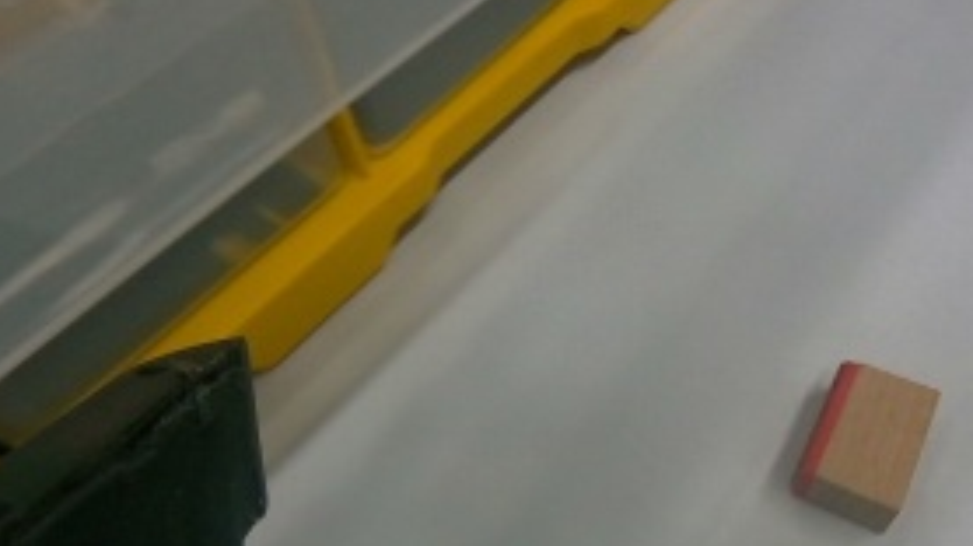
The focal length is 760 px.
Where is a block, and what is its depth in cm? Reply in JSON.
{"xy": [866, 442], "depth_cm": 18.0}
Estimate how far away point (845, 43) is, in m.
0.285
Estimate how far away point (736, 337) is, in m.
0.217
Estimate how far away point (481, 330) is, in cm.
22.5
